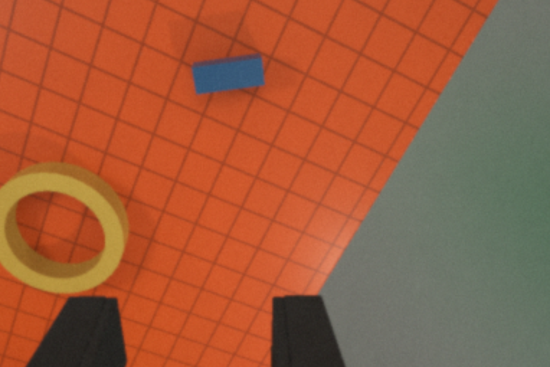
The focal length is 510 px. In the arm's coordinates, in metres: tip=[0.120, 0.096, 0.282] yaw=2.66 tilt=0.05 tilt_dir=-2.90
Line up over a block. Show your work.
Block: pixel (228, 74)
Going straight down, the gripper lands at: (216, 80)
Gap right in the image ≈ 0.008 m
Gap up in the image ≈ 0.004 m
Image right, in the arm's axes = (cos(yaw), sin(yaw)) = (cos(2.66), sin(2.66)) = (-0.886, 0.463)
Image up, in the arm's axes = (-sin(yaw), cos(yaw)) = (-0.463, -0.886)
Move = gap right × image right + gap up × image up = 0.008 × (-0.886, 0.463) + 0.004 × (-0.463, -0.886) = (-0.009, 0.000) m
Target = tip + move = (0.120, 0.096) + (-0.009, 0.000) = (0.111, 0.096) m
Distance to move = √((-0.009)² + 0.000²) = 0.009 m
Already lined up (within 0.02 m)? 0.009 < 0.02, so yes
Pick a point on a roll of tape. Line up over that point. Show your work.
Roll of tape: pixel (35, 262)
Going straight down, the gripper lands at: (216, 80)
Gap right in the image ≈ -0.151 m
Gap up in the image ≈ -0.145 m
Image right, in the arm's axes = (cos(yaw), sin(yaw)) = (cos(2.66), sin(2.66)) = (-0.886, 0.463)
Image up, in the arm's axes = (-sin(yaw), cos(yaw)) = (-0.463, -0.886)
Move = gap right × image right + gap up × image up = -0.151 × (-0.886, 0.463) + (-0.145) × (-0.463, -0.886) = (0.201, 0.059) m
Target = tip + move = (0.120, 0.096) + (0.201, 0.059) = (0.321, 0.155) m
Distance to move = √(0.201² + 0.059²) = 0.209 m
Already lined up (within 0.02 m)? 0.209 ≥ 0.02, so no
